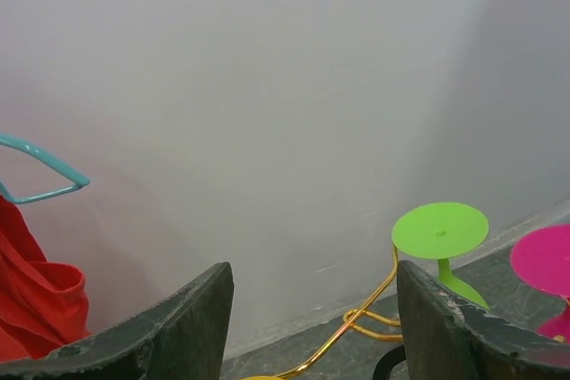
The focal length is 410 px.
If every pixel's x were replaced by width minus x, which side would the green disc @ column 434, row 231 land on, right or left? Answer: Left.
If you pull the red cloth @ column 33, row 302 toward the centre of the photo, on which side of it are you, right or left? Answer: Right.
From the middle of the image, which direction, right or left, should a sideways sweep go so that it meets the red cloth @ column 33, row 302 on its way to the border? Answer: Left.
